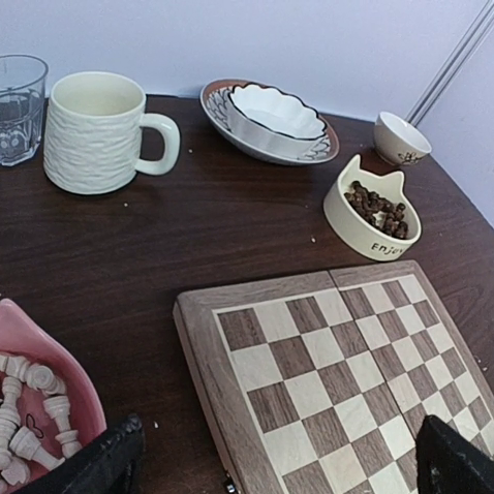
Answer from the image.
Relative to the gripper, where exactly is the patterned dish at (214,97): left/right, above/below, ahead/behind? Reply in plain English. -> 3.5 inches left, 4.2 inches up and 16.0 inches forward, relative to the hand.
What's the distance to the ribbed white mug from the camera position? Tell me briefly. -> It's about 9.3 inches away.
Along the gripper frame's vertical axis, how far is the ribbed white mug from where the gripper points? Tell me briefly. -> The ribbed white mug is 3.6 inches up.
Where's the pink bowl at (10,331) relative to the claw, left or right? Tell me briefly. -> Left, as far as I can tell.
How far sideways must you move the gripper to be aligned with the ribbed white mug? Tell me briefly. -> For the ribbed white mug: 5.8 inches left.
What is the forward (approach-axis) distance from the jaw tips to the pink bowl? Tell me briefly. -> 2.5 inches in the pointing direction.
